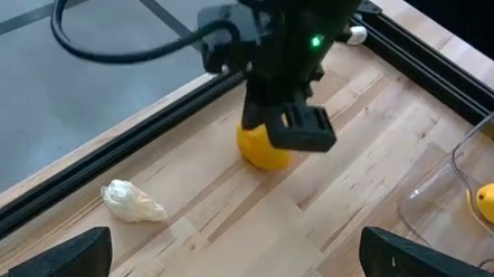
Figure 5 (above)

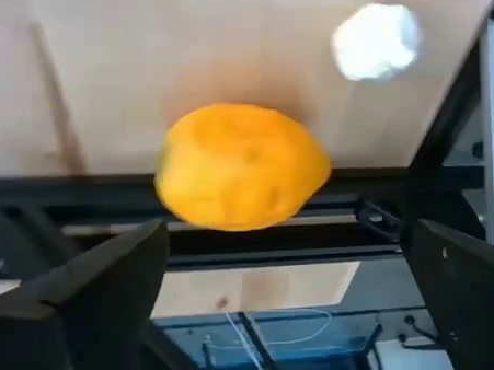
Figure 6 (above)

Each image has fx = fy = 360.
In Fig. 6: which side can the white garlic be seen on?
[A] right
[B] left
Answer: A
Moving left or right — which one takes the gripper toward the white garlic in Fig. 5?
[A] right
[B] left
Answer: B
